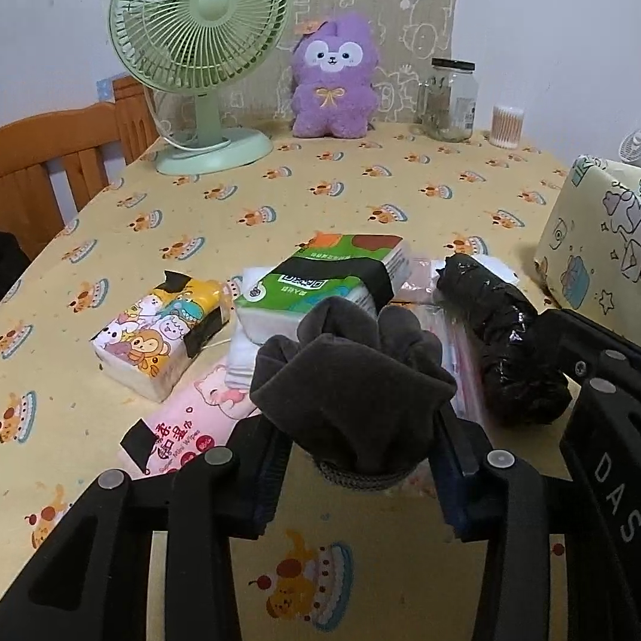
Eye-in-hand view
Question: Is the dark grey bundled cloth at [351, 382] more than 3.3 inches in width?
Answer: nope

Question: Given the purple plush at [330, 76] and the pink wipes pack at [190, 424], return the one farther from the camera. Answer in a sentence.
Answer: Looking at the purple plush at [330, 76] and the pink wipes pack at [190, 424], the one further back is the purple plush.

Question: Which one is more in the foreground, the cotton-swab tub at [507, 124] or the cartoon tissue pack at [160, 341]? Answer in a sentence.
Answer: Depth-wise, of the cotton-swab tub at [507, 124] and the cartoon tissue pack at [160, 341], the nearer is the cartoon tissue pack.

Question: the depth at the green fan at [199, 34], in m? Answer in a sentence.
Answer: The green fan at [199, 34] has a depth from the camera of 0.293 meters.

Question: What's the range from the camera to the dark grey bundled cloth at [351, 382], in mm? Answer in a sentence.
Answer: The camera is separated from the dark grey bundled cloth at [351, 382] by 85 millimeters.

